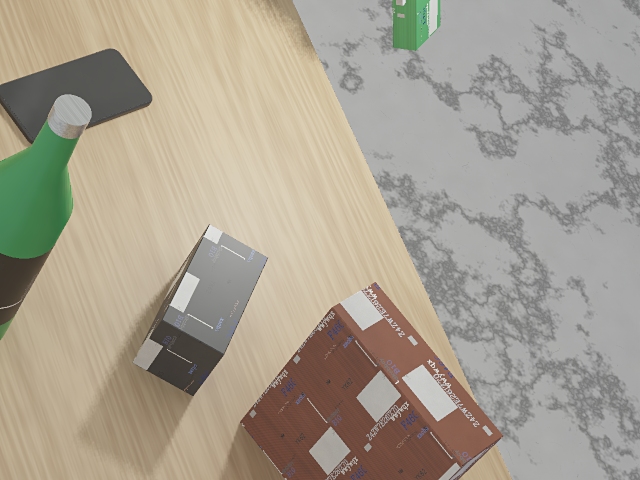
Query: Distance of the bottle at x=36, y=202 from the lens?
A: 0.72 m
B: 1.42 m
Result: B
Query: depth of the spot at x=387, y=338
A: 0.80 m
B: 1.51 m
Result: B
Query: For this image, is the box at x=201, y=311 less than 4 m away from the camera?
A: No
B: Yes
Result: B
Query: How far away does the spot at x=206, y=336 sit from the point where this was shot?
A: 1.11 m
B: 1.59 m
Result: B
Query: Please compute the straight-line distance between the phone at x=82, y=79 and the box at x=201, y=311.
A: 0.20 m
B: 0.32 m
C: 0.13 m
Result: B
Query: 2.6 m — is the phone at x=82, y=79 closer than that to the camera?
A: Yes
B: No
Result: A
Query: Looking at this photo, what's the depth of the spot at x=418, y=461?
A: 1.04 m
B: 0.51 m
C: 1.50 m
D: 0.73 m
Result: C
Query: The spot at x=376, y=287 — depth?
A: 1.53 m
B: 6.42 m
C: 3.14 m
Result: A
